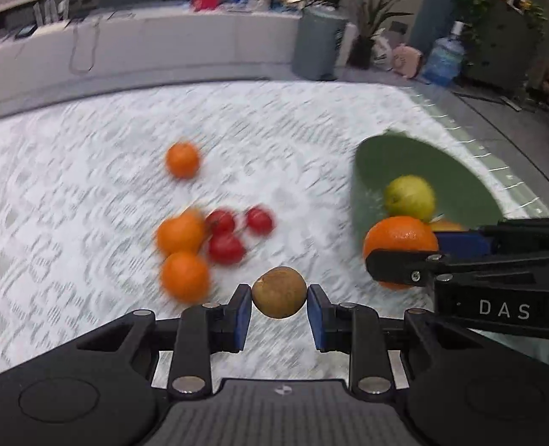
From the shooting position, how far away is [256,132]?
0.452 m

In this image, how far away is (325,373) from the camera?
240 millimetres

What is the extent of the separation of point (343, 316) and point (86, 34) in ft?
5.641

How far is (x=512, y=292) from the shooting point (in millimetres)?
80

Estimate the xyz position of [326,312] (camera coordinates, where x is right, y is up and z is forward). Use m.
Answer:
(0.019, -0.033, 0.111)

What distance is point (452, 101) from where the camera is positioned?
1950mm

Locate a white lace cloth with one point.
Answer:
(69,197)

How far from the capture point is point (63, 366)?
2.26 inches

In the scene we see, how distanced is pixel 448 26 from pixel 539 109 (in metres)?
2.281

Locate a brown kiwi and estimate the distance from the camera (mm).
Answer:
(279,293), 144 mm

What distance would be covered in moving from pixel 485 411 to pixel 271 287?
0.110 m

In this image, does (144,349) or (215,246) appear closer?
(144,349)

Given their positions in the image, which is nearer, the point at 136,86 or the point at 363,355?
the point at 363,355

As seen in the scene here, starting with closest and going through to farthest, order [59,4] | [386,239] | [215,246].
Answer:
[386,239]
[215,246]
[59,4]

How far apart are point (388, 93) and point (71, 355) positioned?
0.756 metres

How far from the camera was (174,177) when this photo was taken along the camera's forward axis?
36.5cm

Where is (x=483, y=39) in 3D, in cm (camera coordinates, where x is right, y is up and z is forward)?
(180.4, 158.6, 194.5)

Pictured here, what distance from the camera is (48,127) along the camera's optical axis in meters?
0.399

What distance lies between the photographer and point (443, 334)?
0.268ft
